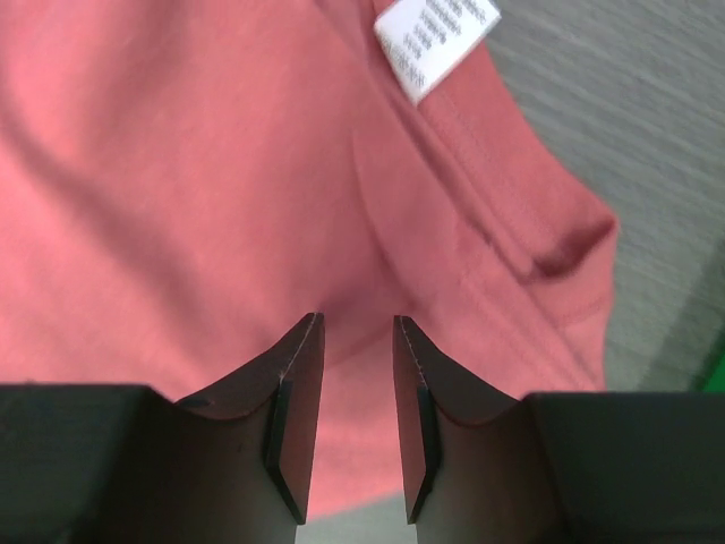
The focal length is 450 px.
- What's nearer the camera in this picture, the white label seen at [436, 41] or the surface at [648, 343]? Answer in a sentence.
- Between the white label seen at [436, 41] and the surface at [648, 343], the lens is nearest to the white label seen at [436, 41].
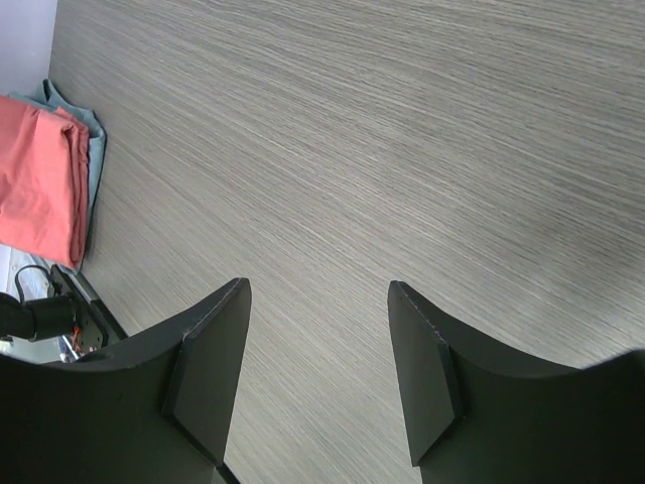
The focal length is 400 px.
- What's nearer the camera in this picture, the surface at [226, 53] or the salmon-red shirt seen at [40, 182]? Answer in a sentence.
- Between the surface at [226, 53] and the salmon-red shirt seen at [40, 182], the lens is nearest to the surface at [226, 53].
